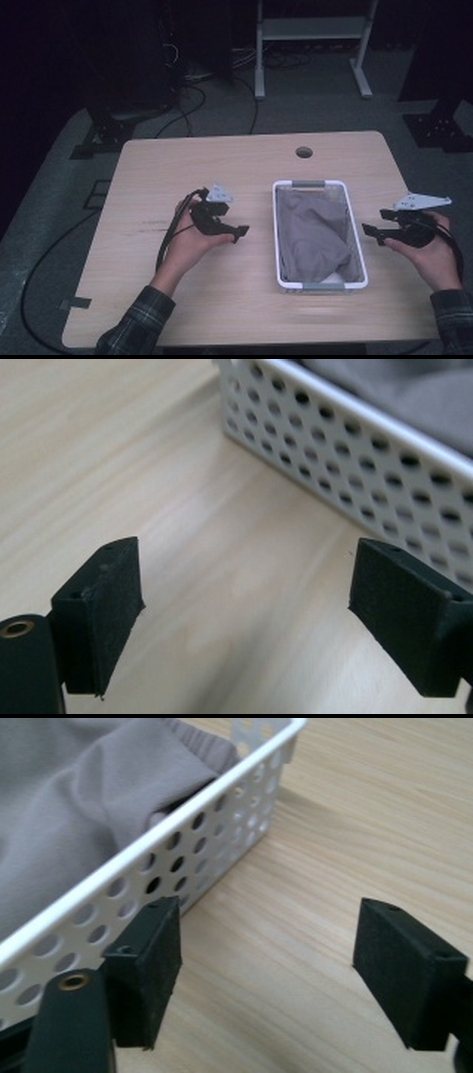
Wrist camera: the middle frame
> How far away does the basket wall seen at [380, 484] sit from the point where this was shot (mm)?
It's 163 mm away.
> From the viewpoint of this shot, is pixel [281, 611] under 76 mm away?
no
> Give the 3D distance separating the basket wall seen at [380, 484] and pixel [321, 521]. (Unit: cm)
Close to 4.2 cm.
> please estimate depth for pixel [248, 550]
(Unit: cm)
About 18.2 cm.
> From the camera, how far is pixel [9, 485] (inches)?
Somewhere near 7.5 in.
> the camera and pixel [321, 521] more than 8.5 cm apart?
yes
